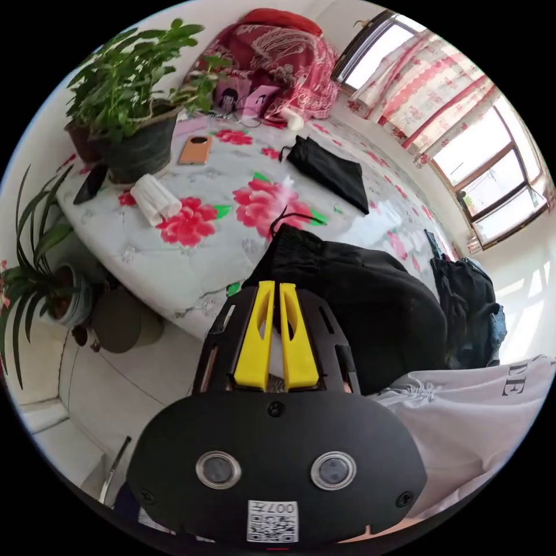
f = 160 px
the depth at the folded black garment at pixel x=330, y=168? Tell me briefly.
53.2 centimeters or so.
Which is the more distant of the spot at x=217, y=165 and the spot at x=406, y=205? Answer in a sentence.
It's the spot at x=406, y=205.
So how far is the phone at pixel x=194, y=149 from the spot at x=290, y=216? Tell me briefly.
~40.3 centimeters
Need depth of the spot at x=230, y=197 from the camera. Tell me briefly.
Around 37.8 centimeters.
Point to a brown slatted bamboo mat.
I can't spot any brown slatted bamboo mat.
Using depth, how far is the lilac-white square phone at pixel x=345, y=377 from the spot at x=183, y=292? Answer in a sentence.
I don't see any lilac-white square phone in this image.
